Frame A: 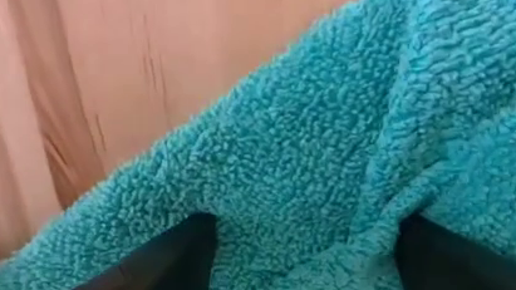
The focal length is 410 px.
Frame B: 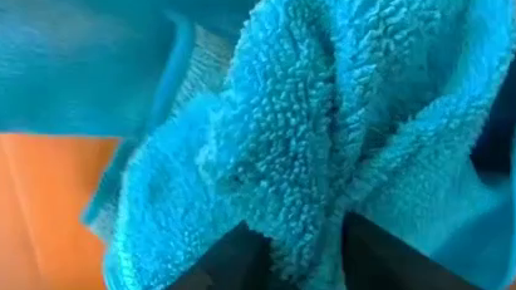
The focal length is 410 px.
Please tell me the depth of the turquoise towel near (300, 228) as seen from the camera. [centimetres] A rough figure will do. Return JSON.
{"estimate_cm": 9}
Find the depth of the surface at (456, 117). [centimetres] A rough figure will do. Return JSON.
{"estimate_cm": 9}
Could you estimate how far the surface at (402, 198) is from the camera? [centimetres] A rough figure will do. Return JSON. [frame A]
{"estimate_cm": 9}
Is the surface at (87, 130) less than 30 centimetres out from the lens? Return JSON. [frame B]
{"estimate": true}
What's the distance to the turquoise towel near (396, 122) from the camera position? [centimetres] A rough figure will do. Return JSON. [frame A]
{"estimate_cm": 9}
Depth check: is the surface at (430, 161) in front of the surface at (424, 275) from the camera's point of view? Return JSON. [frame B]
{"estimate": false}
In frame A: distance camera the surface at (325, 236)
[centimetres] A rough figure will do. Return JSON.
{"estimate_cm": 10}
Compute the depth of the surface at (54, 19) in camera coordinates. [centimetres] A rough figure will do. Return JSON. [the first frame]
{"estimate_cm": 9}
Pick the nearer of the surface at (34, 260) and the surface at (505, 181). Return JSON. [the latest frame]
{"estimate": "surface at (505, 181)"}
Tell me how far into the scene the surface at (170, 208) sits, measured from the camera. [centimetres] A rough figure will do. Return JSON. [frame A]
{"estimate_cm": 10}
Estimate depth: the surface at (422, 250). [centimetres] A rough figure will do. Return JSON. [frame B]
{"estimate_cm": 11}
